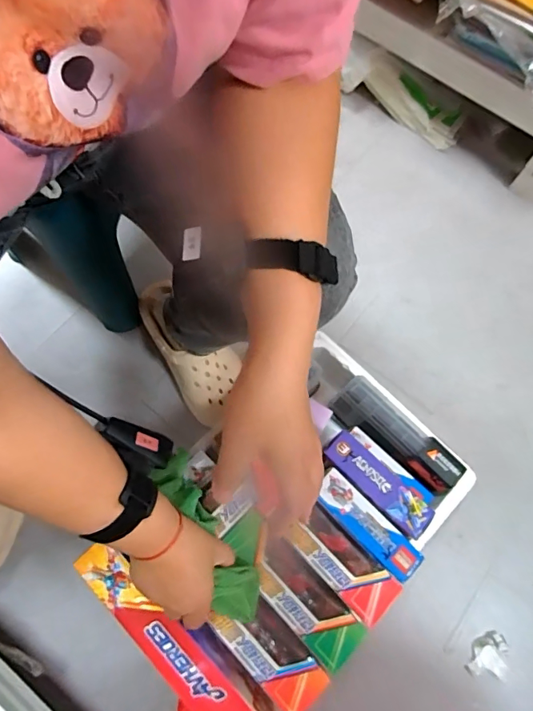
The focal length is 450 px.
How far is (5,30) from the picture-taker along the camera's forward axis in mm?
188

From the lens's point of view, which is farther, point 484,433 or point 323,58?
point 484,433

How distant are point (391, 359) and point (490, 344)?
7.76 inches

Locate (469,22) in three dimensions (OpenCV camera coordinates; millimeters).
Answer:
(330, -541, 728)

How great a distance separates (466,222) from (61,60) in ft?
2.902

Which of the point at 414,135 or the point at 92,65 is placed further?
the point at 414,135

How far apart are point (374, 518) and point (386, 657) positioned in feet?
1.038

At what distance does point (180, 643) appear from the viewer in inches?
17.95

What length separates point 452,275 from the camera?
0.893 m

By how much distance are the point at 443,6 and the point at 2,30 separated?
73.4 centimetres

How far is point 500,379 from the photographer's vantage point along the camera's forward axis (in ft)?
2.680

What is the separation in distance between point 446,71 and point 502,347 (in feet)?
1.721

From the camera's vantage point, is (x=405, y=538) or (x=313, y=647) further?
(x=405, y=538)

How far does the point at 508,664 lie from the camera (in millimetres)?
661

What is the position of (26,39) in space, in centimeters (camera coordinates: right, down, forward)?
(-10.5, -13.8, 19.6)

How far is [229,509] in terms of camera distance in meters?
0.503

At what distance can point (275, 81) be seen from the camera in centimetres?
29.0

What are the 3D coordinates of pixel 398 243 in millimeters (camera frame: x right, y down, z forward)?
(271, -231, 920)

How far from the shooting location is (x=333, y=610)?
497 mm

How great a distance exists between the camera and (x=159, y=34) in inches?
8.73

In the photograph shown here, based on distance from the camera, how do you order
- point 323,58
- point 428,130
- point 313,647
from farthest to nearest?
1. point 428,130
2. point 313,647
3. point 323,58

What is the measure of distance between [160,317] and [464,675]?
70.1cm

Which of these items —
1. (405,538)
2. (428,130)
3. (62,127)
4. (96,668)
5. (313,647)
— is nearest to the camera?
(62,127)
